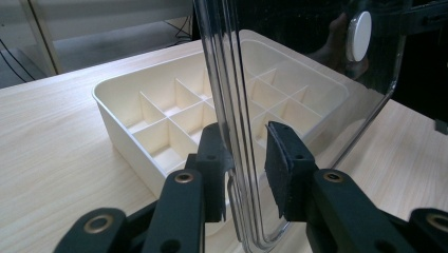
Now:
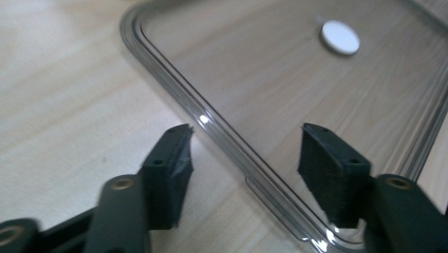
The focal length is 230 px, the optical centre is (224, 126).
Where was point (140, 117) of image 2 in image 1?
out of view
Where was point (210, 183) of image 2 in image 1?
out of view
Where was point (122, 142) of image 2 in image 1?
out of view
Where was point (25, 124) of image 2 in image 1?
out of view
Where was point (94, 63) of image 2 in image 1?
out of view
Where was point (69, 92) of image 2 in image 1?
out of view
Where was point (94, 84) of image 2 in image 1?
out of view
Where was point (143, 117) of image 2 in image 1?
out of view
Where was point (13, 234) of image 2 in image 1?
on the gripper
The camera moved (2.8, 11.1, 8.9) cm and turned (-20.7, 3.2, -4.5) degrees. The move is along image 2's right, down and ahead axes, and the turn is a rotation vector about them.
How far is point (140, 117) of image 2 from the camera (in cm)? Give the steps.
In image 1: out of view, so can't triangulate
Depth ≈ 12.7 cm
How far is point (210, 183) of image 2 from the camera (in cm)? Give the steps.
In image 1: out of view, so can't triangulate
Depth ≈ 12.2 cm
